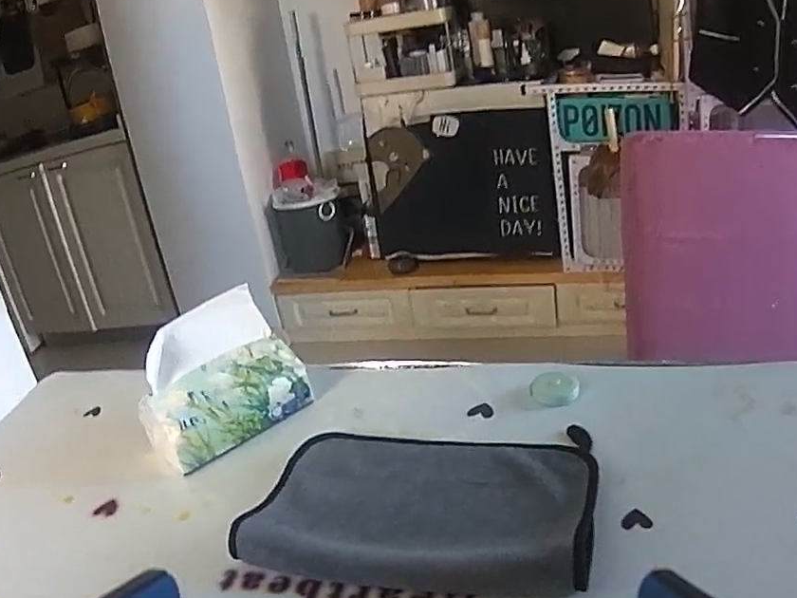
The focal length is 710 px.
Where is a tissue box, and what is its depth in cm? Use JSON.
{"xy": [217, 404], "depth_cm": 71.3}
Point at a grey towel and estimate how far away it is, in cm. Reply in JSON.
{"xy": [370, 512], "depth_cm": 61.2}
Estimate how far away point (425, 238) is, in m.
2.310
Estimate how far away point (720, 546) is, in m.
0.521
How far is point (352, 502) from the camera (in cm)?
63.0
